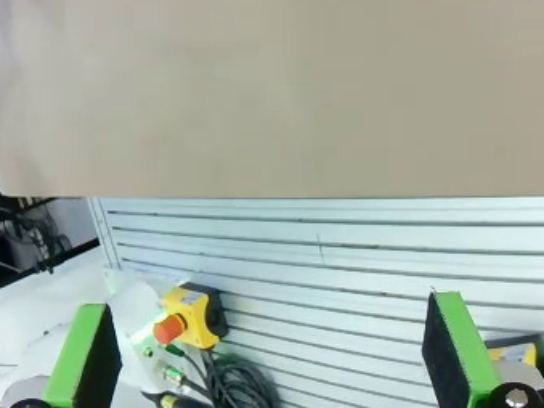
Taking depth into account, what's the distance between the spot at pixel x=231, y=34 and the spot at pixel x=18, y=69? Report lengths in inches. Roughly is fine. 17in
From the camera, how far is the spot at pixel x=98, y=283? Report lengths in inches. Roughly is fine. 49in
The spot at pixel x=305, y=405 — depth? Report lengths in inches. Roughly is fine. 33in
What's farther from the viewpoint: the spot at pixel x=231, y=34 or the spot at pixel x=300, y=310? the spot at pixel x=300, y=310
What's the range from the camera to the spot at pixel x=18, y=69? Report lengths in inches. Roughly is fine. 30in
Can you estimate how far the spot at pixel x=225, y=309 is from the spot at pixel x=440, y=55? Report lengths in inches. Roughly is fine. 24in
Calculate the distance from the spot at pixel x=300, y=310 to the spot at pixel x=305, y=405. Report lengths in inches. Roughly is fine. 7in
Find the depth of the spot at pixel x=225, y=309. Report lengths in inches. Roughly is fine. 35in
